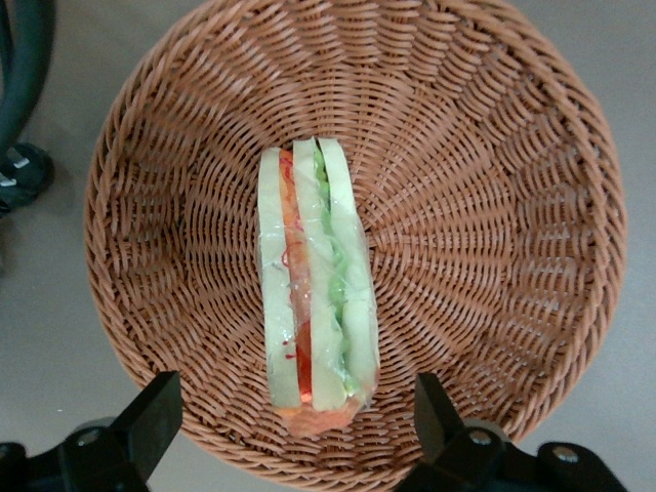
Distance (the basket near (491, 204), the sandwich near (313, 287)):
13.5 cm
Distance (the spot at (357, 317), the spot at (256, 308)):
11.7 cm
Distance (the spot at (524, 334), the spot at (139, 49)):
30.3 cm
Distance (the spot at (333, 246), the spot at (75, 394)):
26.3 cm
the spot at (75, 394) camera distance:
30.8 cm
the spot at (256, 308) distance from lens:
26.7 cm
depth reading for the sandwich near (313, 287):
17.0 cm
